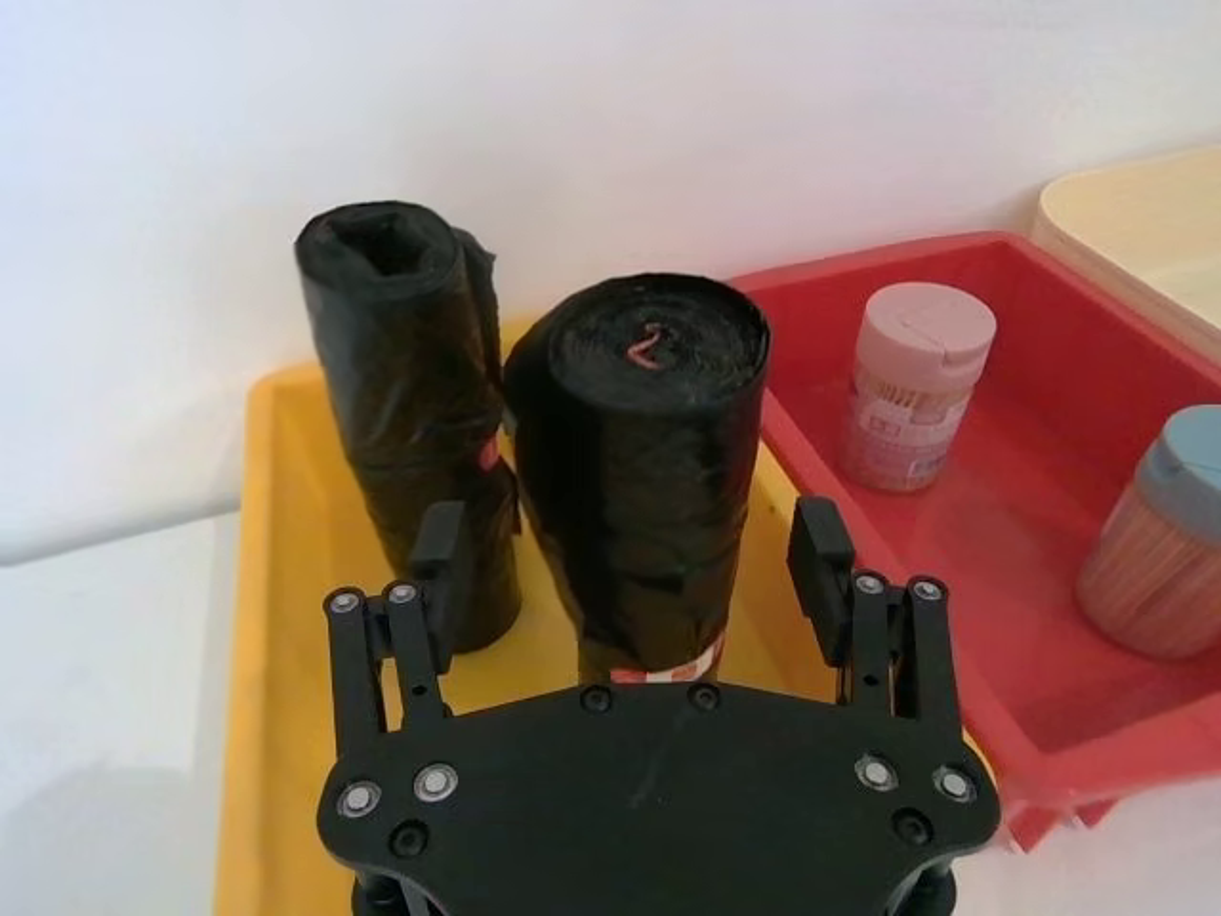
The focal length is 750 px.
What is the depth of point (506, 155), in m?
0.293
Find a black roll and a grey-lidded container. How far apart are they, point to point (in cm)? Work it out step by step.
Black roll: pixel (634, 386), depth ≈ 14.4 cm
Grey-lidded container: pixel (1151, 577), depth ≈ 26.7 cm
Difference in the image plane ≈ 19.8 cm
Depth difference = 26.7 − 14.4 = 12.3 cm
Straight-line distance = √(difference in the image plane² + depth difference²) = √(19.8² + 12.3²) = 23.3 cm
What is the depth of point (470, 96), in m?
0.274
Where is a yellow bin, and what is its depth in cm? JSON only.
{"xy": [308, 533], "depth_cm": 30.1}
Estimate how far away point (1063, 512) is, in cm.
34.5
